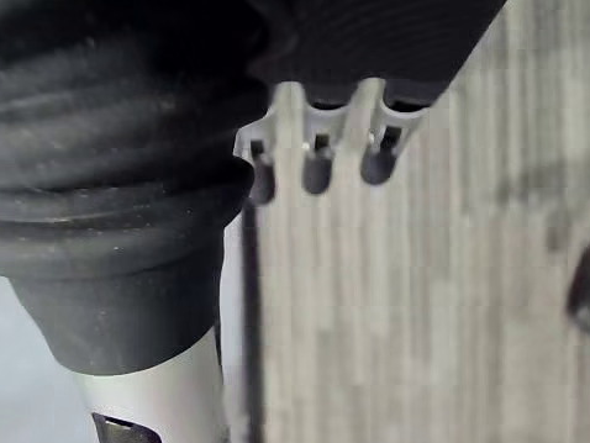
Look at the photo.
is the spot at pixel [442, 119] closer than 0.43 m to the camera
=> Nope.
How far does the spot at pixel [577, 217] lie from the point of view of this shot?
=> 0.480 m.
How far from the camera would you say the spot at pixel [157, 115] is?
=> 0.047 m.
